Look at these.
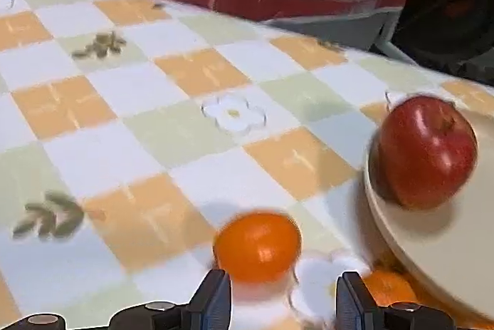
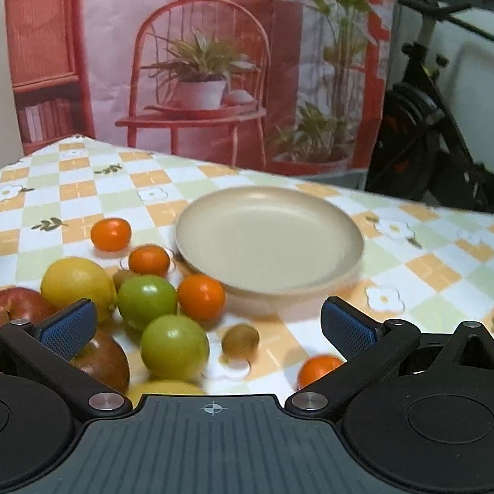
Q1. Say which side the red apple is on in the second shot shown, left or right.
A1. left

